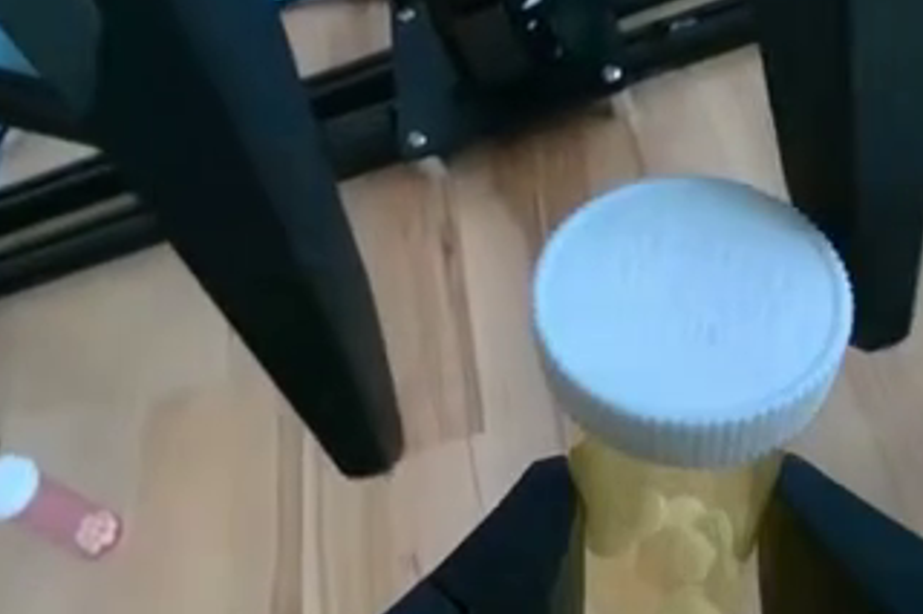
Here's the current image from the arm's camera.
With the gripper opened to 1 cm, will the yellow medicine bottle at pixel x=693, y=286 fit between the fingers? No.
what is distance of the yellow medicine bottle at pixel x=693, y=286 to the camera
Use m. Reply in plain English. The estimated depth of the yellow medicine bottle at pixel x=693, y=286 from the camera is 0.078 m.
